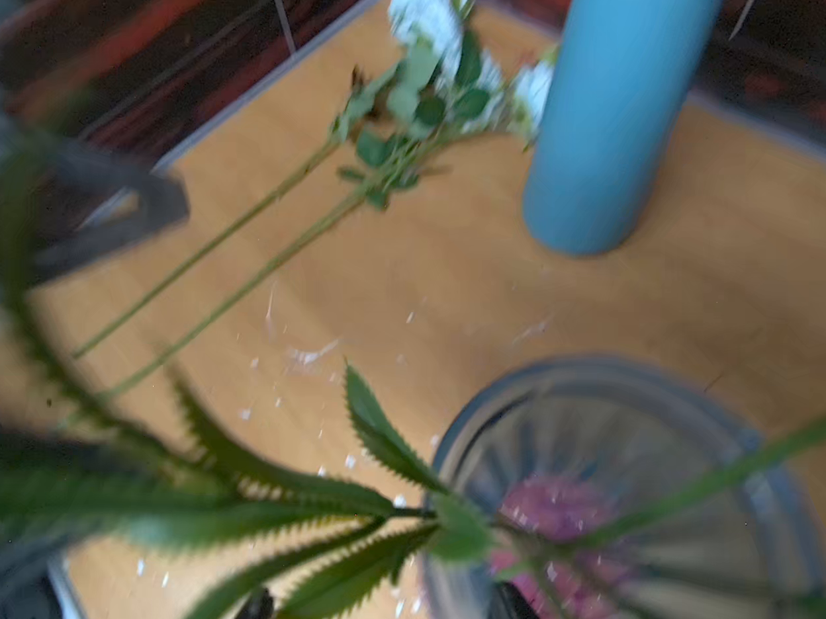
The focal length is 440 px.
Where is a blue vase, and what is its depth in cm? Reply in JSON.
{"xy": [644, 8], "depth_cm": 24.3}
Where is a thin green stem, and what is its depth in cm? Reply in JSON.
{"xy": [326, 149], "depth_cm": 50.6}
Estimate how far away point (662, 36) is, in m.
0.252
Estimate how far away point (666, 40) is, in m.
0.253
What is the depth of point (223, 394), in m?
0.404
